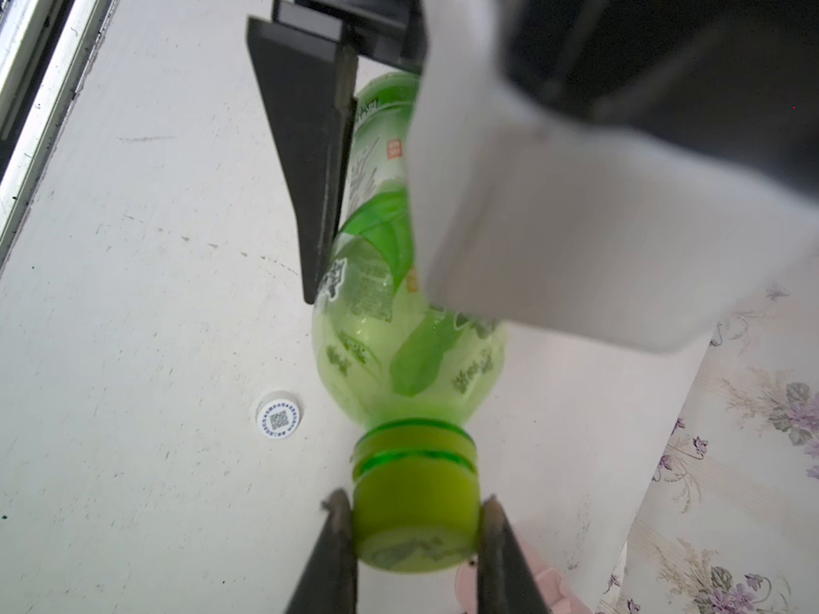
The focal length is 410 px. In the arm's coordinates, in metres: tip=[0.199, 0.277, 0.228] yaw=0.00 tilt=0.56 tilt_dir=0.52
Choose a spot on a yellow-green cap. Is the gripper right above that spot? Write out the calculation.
Yellow-green cap: at (414, 522)
Where the gripper would land: (417, 523)
Offset right in the image ~ -0.006 m
Offset up in the image ~ 0.009 m
Image right, in the arm's axes = (cos(yaw), sin(yaw)) = (cos(0.00), sin(0.00)) = (1.000, 0.000)
Image up, in the arm's axes = (-sin(yaw), cos(yaw)) = (0.000, 1.000)
Move = offset right * image right + offset up * image up = -0.006 * (1.000, 0.000) + 0.009 * (0.000, 1.000) = (-0.006, 0.009) m
Goal = tip + move = (0.199, 0.277) + (-0.006, 0.009) = (0.193, 0.286) m
Distance to move = sqrt((-0.006)**2 + 0.009**2) = 0.011 m
Lined up (within 0.02 m)? 0.011 < 0.02, so yes
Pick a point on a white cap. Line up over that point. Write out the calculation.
White cap: at (278, 419)
Where the gripper would land: (417, 523)
Offset right in the image ~ 0.004 m
Offset up in the image ~ -0.080 m (measured in the arm's xy plane; from this camera angle, the point appears above the landing spot)
Image right, in the arm's axes = (cos(yaw), sin(yaw)) = (cos(0.00), sin(0.00)) = (1.000, 0.000)
Image up, in the arm's axes = (-sin(yaw), cos(yaw)) = (0.000, 1.000)
Move = offset right * image right + offset up * image up = 0.004 * (1.000, 0.000) + (-0.080) * (0.000, 1.000) = (0.004, -0.080) m
Goal = tip + move = (0.199, 0.277) + (0.004, -0.080) = (0.203, 0.197) m
Distance to move = sqrt(0.004**2 + (-0.080)**2) = 0.080 m
Already lined up (within 0.02 m)? 0.080 >= 0.02, so no
